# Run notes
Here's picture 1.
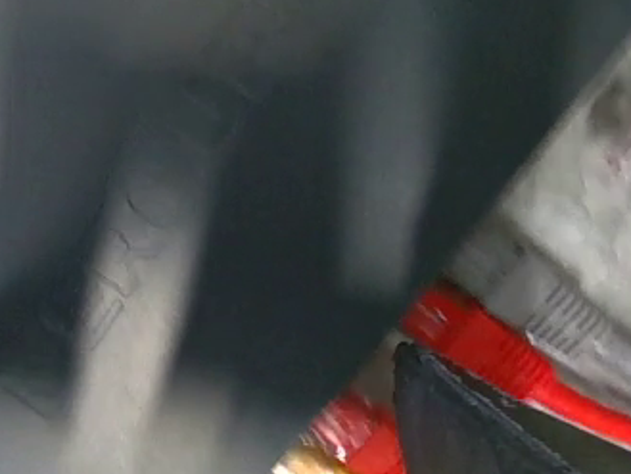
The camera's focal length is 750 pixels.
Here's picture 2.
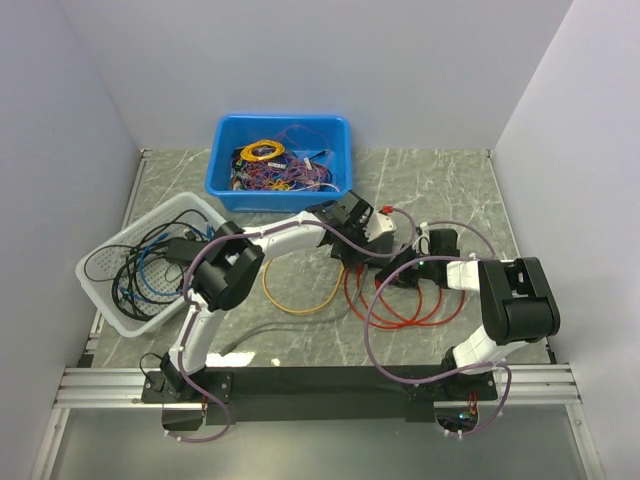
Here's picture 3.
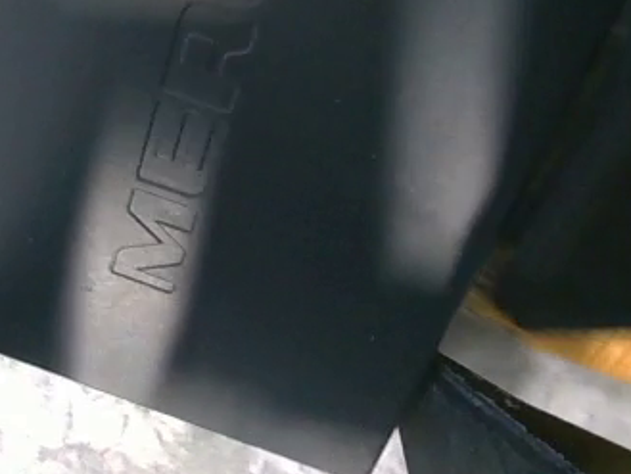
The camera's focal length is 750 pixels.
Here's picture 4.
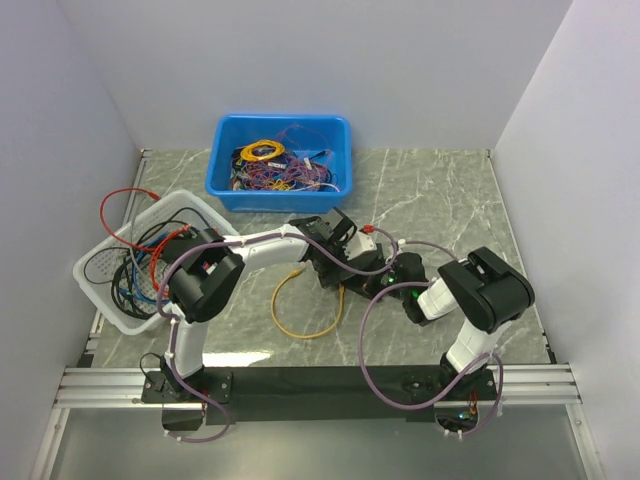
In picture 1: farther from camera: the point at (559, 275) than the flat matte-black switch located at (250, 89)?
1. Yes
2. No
1.
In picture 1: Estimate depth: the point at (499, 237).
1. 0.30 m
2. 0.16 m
2.
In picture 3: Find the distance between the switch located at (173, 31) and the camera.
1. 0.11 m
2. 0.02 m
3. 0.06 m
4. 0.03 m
1.
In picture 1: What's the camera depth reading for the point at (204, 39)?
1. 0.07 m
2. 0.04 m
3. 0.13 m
3.
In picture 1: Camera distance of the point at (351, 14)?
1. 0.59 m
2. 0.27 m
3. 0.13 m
3.
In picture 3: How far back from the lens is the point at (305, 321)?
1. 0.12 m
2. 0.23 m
1.
